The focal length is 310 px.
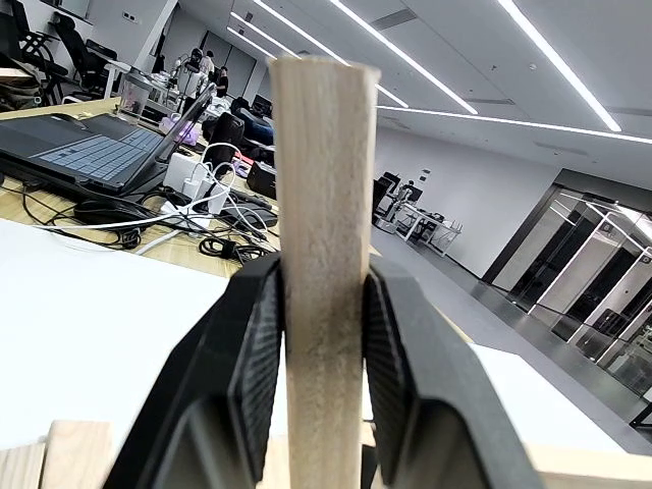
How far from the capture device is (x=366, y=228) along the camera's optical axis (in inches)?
3.06

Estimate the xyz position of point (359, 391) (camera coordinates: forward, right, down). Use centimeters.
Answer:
(8.8, 1.0, 4.0)

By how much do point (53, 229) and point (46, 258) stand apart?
8.0 centimetres

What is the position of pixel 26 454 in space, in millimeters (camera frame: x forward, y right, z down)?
(188, -186, 128)

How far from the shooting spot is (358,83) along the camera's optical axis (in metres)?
0.069

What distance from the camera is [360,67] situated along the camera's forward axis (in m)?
0.068

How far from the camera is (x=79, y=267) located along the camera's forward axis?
38.5 cm

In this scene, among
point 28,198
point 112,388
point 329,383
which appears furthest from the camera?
point 28,198

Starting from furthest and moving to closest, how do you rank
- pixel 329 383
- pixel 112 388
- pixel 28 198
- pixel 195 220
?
pixel 195 220
pixel 28 198
pixel 112 388
pixel 329 383

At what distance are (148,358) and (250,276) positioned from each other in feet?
0.995

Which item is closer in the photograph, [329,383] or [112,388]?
[329,383]

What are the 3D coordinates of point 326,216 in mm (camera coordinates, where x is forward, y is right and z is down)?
(75, 1, -9)

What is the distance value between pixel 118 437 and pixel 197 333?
0.253 meters

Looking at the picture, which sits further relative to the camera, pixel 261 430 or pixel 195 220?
pixel 195 220

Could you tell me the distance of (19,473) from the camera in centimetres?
17.8

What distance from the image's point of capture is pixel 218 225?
697 mm

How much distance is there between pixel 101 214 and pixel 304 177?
0.544 meters

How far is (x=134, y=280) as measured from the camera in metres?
0.413

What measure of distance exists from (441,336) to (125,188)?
0.632m

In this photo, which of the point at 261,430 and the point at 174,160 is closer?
the point at 261,430

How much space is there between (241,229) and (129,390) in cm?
49.4

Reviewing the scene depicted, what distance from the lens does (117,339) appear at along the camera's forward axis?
317 mm

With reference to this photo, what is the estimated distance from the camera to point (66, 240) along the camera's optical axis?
0.416m
